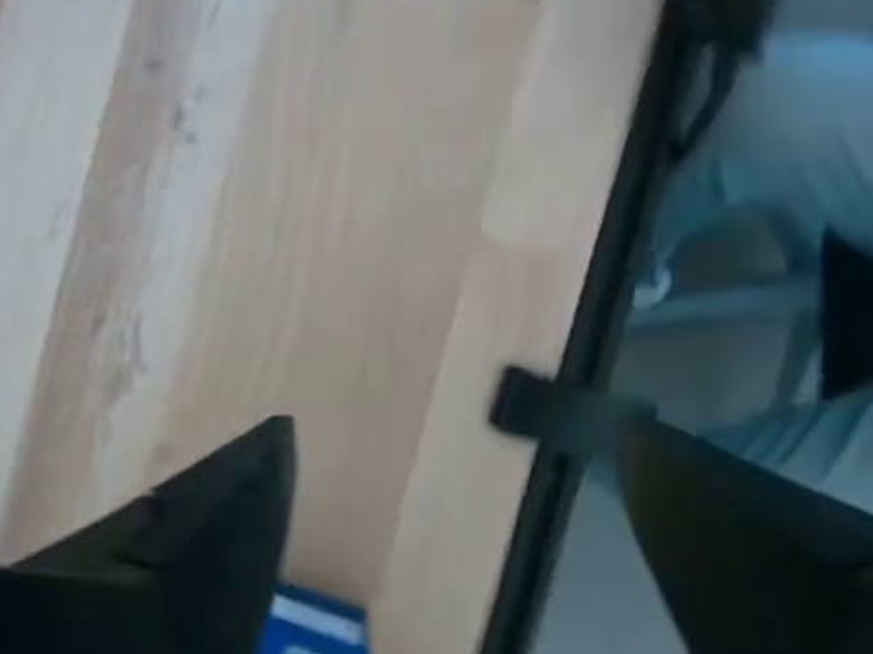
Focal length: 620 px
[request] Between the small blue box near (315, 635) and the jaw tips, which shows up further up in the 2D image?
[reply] The jaw tips are further up in the 2D image.
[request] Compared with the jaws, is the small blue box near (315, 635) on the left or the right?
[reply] From what I can see, left.
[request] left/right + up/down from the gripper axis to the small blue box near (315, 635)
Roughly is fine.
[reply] Go 4 centimeters to the left and 11 centimeters down.
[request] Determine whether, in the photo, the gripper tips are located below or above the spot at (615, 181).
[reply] In the photo, the gripper tips are below the spot at (615, 181).
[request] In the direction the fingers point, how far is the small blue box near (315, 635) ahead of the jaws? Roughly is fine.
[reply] Something like 6 centimeters.
